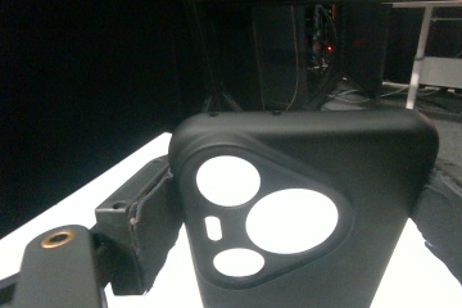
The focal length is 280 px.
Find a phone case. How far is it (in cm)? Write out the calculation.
Position in the image: (306, 217)
Edges: (183, 212), (412, 207)
Span in pixels = √((412 − 183)² + (212 − 207)²) = 229 px
Actual span ≈ 7.0 cm
Depth = focal length × actual span / span in pixels = 280 × 7.0 / 229 = 8.6 cm
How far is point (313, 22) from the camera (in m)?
1.82
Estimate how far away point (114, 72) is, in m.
1.11
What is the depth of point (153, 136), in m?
1.37
